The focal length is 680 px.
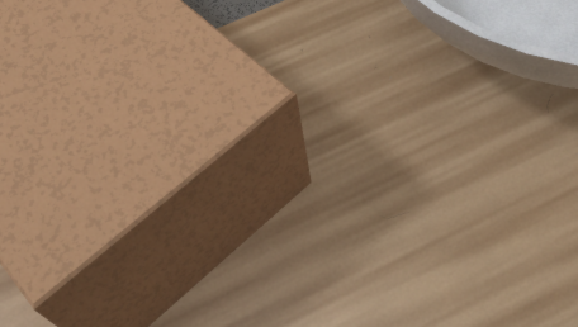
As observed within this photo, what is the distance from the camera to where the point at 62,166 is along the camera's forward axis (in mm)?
163

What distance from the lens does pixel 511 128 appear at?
21.0cm

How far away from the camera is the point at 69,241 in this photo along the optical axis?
153 mm

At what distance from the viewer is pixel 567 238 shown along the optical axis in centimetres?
19.0

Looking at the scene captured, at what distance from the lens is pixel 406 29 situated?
23.4 centimetres

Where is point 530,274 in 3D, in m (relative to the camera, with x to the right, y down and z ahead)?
(0.067, 0.030, 0.187)

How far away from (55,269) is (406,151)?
11.0 cm

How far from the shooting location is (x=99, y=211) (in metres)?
0.156

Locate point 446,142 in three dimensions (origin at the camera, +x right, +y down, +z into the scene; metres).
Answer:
(0.049, -0.007, 0.210)

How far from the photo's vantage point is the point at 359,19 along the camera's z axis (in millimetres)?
239

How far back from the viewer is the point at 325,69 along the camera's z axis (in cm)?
23.0

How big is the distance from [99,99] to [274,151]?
47 mm
